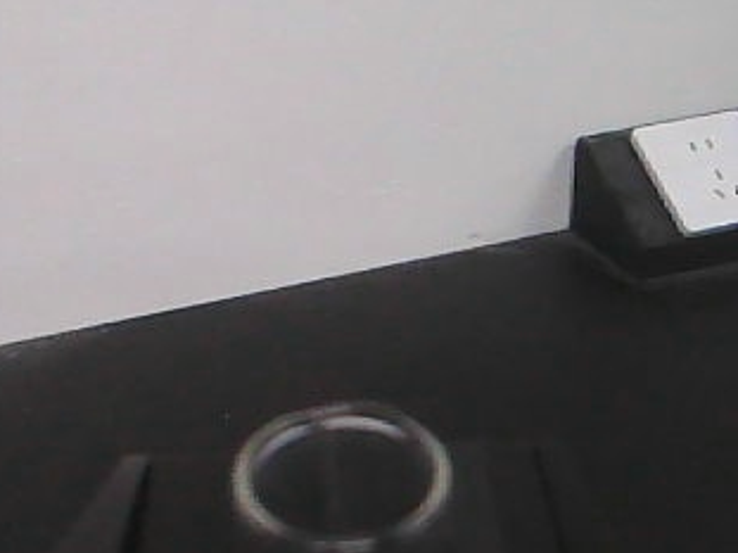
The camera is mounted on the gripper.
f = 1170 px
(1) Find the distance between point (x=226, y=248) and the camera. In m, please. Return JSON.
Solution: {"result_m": 0.743}
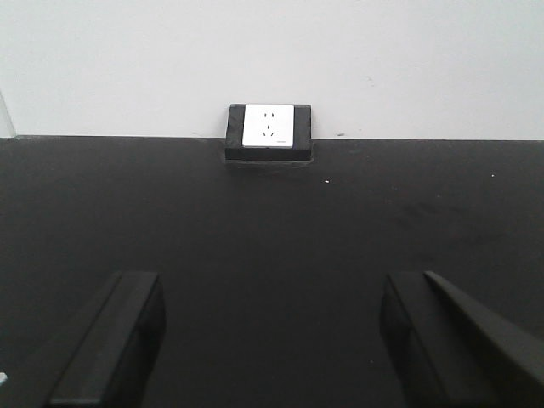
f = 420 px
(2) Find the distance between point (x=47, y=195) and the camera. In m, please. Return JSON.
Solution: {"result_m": 0.640}
